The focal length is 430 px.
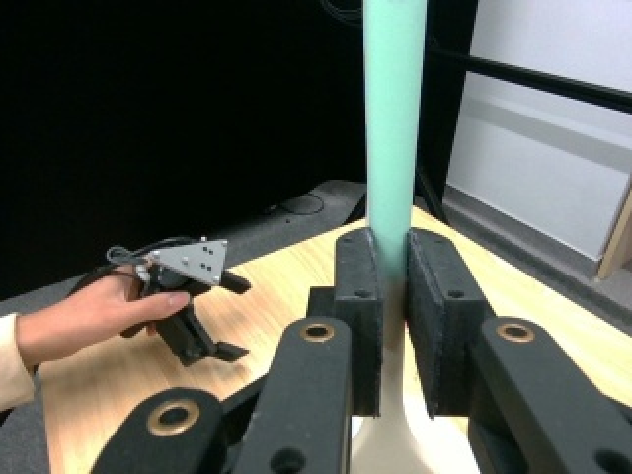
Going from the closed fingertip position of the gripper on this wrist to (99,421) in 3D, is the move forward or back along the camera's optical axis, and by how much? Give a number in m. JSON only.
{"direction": "forward", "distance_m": 0.333}

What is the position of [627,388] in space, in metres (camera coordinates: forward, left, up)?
(0.429, -0.333, -0.162)

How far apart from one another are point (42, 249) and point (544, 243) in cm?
173.0

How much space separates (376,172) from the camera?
0.090 meters

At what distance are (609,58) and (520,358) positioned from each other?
1.479 m

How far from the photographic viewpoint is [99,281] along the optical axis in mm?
440

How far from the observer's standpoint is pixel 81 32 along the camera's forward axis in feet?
3.959

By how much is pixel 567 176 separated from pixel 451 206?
55.4 centimetres

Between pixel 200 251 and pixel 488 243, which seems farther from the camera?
pixel 488 243

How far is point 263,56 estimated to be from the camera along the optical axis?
1.507 metres

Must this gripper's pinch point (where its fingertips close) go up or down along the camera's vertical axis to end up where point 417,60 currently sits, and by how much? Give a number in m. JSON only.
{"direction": "up", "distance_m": 0.041}

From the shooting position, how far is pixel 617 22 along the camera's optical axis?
44.19 inches

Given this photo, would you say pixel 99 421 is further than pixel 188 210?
No

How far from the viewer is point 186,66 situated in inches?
54.77

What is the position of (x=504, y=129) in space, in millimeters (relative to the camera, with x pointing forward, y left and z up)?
(1539, -703, 401)

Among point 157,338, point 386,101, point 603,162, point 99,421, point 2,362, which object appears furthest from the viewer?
point 603,162

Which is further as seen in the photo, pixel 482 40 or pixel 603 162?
pixel 482 40

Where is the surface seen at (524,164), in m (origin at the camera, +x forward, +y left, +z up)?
(1.520, -0.770, 0.266)

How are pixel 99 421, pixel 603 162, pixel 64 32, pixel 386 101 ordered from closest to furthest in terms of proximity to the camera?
pixel 386 101, pixel 99 421, pixel 64 32, pixel 603 162

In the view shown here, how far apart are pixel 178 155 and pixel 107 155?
0.717 ft

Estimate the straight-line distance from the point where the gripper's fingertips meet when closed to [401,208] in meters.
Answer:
0.023

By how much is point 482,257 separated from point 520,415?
2.023 ft

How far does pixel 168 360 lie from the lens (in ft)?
1.654

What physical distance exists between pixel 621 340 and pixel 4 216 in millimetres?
1548

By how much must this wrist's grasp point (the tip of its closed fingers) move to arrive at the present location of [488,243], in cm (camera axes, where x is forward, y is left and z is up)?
(154.3, -67.1, -1.9)

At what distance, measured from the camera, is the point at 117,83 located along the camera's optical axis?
131.5 cm

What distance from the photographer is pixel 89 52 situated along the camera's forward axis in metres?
1.238
